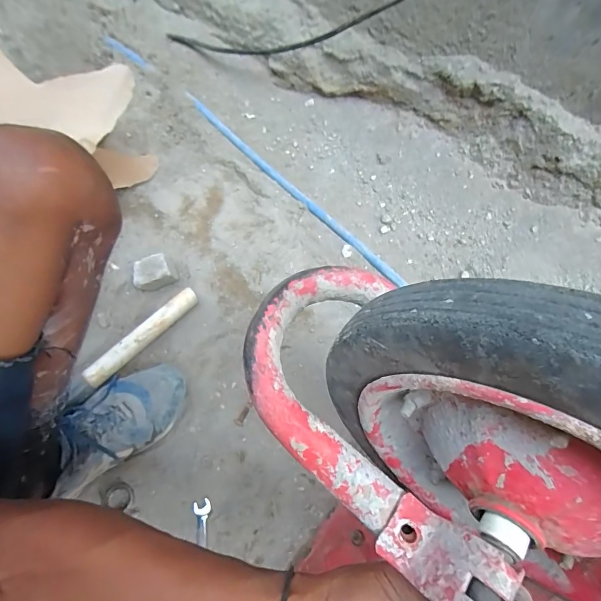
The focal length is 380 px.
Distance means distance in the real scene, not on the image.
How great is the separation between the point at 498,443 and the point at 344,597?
0.556 feet

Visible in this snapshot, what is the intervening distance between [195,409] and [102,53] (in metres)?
0.86

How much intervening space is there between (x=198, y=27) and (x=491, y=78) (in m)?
0.64

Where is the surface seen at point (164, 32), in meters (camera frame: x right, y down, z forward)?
(-0.314, -0.616, 0.883)

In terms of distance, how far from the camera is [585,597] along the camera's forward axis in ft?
0.87

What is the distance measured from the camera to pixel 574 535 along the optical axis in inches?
8.42

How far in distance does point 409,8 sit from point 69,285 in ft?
2.26

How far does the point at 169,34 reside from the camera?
87.9 centimetres

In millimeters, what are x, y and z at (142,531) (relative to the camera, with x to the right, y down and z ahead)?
(-121, 177, 293)

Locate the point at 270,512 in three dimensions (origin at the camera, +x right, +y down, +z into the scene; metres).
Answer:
(-0.042, 0.297, 0.537)

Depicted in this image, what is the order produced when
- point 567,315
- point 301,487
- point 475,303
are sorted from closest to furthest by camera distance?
point 567,315
point 475,303
point 301,487

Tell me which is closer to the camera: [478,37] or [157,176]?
[478,37]

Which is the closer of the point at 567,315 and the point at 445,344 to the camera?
the point at 567,315

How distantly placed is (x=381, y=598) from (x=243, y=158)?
0.77 metres

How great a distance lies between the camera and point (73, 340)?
35.6cm

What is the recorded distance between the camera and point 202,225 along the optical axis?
74.9 centimetres

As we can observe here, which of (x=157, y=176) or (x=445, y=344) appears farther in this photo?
(x=157, y=176)

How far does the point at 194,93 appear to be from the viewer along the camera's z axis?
86.1 centimetres

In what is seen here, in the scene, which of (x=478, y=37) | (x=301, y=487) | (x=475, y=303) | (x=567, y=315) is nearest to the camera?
(x=567, y=315)

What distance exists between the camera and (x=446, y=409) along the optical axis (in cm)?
25.5

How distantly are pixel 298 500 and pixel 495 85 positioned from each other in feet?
2.40

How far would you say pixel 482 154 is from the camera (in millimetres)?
736

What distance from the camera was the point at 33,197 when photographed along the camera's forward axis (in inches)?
10.38
